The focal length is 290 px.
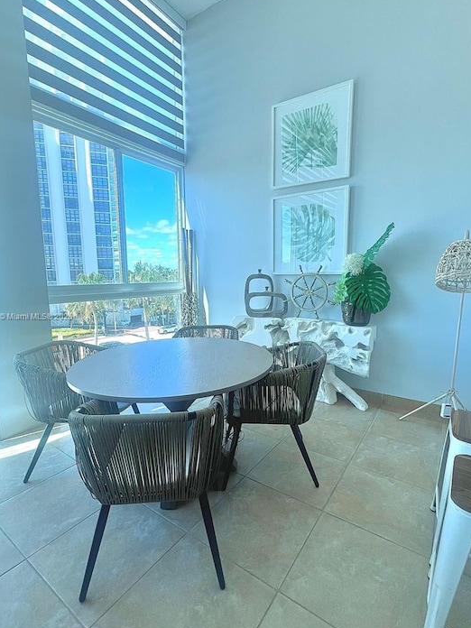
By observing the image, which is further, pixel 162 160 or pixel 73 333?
pixel 162 160

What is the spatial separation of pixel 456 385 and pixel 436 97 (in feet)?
7.03

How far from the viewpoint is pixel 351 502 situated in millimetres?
1453

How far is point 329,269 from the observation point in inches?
104

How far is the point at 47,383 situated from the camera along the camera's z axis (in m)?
1.56

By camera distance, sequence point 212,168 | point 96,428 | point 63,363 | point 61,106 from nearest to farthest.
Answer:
point 96,428 → point 63,363 → point 61,106 → point 212,168

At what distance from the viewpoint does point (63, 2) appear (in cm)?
244

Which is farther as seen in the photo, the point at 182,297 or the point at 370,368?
the point at 182,297

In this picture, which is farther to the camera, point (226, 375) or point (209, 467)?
point (226, 375)

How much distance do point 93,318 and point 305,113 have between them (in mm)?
2711

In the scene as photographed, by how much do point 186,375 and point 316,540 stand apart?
91 centimetres

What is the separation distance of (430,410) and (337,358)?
846 millimetres

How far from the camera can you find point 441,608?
0.76 meters

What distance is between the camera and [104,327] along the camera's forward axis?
2.96 meters

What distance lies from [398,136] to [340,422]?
7.44ft

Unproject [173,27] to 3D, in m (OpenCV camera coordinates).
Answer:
(-0.68, -3.16, 3.30)

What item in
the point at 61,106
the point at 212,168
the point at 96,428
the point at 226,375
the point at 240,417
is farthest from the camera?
the point at 212,168

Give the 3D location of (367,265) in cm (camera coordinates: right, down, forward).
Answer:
(104, -38, 228)

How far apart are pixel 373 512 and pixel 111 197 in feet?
10.5

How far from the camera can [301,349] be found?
5.87 ft

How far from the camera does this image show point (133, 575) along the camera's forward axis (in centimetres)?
113

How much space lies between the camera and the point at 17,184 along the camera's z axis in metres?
2.08

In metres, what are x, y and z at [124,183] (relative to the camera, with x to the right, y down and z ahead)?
(-1.12, -1.32, 3.04)
